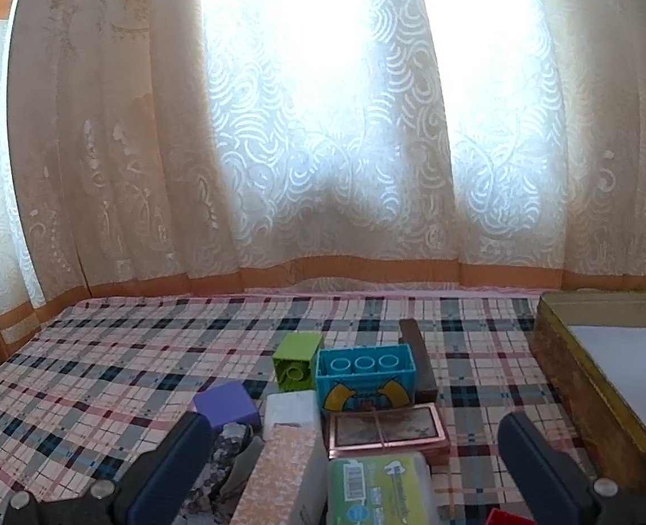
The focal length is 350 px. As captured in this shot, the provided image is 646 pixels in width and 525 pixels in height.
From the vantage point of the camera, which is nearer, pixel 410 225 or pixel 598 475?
pixel 598 475

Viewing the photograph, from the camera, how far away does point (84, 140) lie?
0.41m

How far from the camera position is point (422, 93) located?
317 mm

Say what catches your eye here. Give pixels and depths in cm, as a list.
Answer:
- checked cloth (110, 360): 31.9 cm

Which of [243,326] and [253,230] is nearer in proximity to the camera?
[243,326]

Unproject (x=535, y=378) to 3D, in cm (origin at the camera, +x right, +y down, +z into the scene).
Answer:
(17.1, 8.9, 22.8)

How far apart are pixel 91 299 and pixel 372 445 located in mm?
532

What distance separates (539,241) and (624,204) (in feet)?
0.46

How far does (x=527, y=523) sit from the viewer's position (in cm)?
10.0

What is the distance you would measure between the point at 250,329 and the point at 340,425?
18.6cm

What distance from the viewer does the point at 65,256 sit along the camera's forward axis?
0.48m

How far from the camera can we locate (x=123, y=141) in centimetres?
40.2

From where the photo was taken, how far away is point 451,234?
0.38m

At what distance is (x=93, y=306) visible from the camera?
47.7 cm

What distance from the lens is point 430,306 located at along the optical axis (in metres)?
0.36

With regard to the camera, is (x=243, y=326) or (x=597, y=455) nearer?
(x=597, y=455)

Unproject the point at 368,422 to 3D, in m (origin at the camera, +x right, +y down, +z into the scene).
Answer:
(0.027, 0.097, 0.192)

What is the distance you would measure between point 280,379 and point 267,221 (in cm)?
21.6
